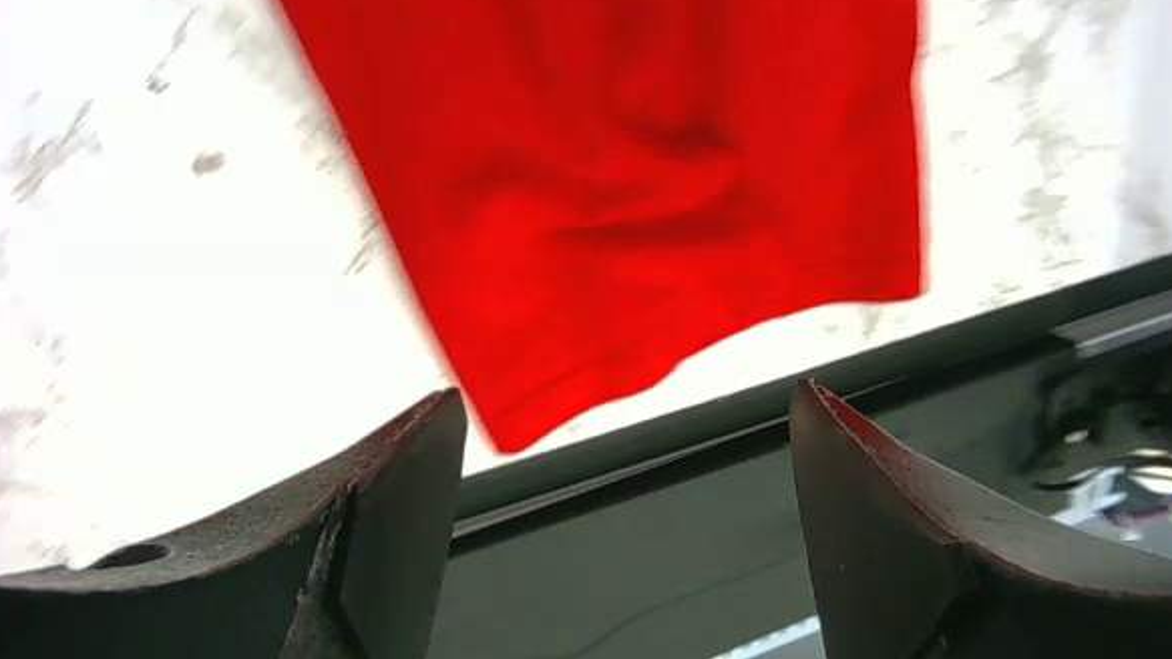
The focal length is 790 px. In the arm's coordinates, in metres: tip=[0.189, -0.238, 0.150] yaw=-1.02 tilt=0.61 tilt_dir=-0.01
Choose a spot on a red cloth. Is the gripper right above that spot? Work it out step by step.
Red cloth: at (610, 51)
Going straight down, the gripper lands at: (485, 227)
Offset right in the image ≈ 0.046 m
Offset up in the image ≈ 0.057 m
Image right, in the arm's axes = (cos(yaw), sin(yaw)) = (cos(-1.02), sin(-1.02)) = (0.523, -0.852)
Image up, in the arm's axes = (-sin(yaw), cos(yaw)) = (0.852, 0.523)
Move = offset right × image right + offset up × image up = 0.046 × (0.523, -0.852) + 0.057 × (0.852, 0.523) = (0.073, -0.009) m
Target = tip + move = (0.189, -0.238) + (0.073, -0.009) = (0.262, -0.247) m
Distance to move = √(0.073² + (-0.009)²) = 0.074 m
Lined up (within 0.02 m)? 0.074 ≥ 0.02, so no
